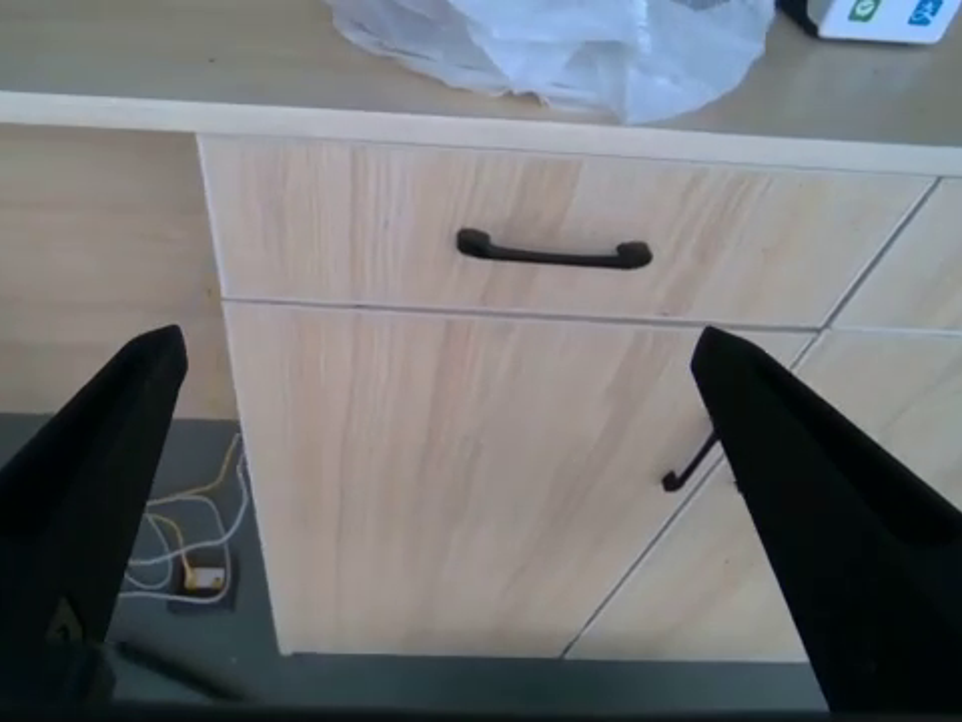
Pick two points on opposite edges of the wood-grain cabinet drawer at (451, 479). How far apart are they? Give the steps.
Actual size ≈ 40.3 cm
Edges: (252, 477), (659, 483)
Apparent size = √((659 - 252)² + (483 - 477)²) = 407 px
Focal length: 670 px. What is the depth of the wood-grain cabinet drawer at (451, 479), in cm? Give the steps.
Distance from the camera = focal length · actual size / apparent size = 670 · 40.3 / 407 = 66.3 cm
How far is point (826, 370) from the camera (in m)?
0.547
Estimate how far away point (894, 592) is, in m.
0.079
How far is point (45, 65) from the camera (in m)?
0.382
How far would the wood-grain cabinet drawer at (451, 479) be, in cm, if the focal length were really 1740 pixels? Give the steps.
Distance from the camera = focal length · actual size / apparent size = 1740 · 40.3 / 407 = 172.3 cm
